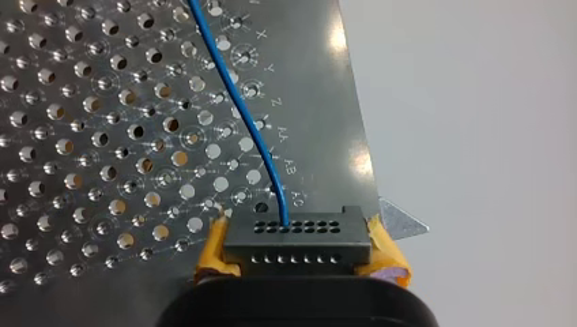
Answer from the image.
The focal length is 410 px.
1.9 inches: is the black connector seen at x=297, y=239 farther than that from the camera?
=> yes
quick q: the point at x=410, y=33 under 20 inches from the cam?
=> yes
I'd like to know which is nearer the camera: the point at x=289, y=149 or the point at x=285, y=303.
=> the point at x=285, y=303
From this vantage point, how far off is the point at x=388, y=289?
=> 3.4 inches
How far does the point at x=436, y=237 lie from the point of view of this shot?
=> 11.1 inches
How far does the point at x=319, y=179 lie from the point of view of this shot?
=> 9.8 inches
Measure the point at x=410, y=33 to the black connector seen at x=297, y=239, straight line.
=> 8.0 inches
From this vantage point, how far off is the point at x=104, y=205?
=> 9.3 inches
